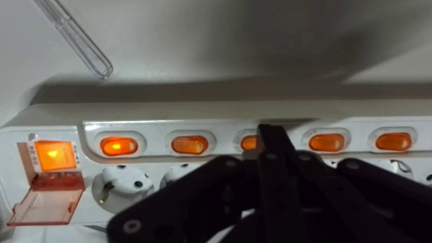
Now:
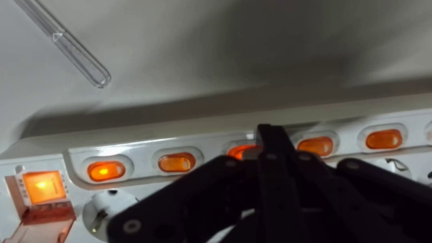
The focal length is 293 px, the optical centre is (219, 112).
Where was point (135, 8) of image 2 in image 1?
[143, 4]
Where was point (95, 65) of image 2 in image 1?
[97, 56]
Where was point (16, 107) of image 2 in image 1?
[15, 88]
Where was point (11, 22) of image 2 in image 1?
[15, 3]
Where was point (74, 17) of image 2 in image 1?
[80, 6]
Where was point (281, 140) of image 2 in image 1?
on the gripper
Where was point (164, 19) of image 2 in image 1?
[172, 18]
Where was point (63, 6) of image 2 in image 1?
out of view
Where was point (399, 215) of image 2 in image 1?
on the gripper
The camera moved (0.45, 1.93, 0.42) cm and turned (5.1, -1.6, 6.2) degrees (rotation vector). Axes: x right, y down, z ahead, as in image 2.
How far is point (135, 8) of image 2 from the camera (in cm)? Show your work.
Same point in image 1: (143, 4)
Lens distortion: small
With the camera's turn undone = (143, 4) rotated by (-5.1, 1.6, -6.2) degrees = (144, 41)
Disparity in y = 41 − 8 = 33 px
Pixels from centre = 41 − 112 = -71 px
Depth = (focal length × move down − pixels from centre × move ahead) / disparity = (293 × 1.93 − (-71) × 0.42) / 33 = (565.49 − (-29.82)) / 33 = 595.31 / 33 = 18.0 cm
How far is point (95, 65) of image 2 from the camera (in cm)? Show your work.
Same point in image 1: (97, 56)
Lens distortion: small
With the camera's turn undone = (97, 56) rotated by (-5.1, 1.6, -6.2) degrees = (104, 96)
Disparity in y = 96 − 65 = 31 px
Pixels from centre = 96 − 112 = -16 px
Depth = (focal length × move down − pixels from centre × move ahead) / disparity = (293 × 1.93 − (-16) × 0.42) / 31 = (565.49 − (-6.72)) / 31 = 572.21 / 31 = 18.5 cm
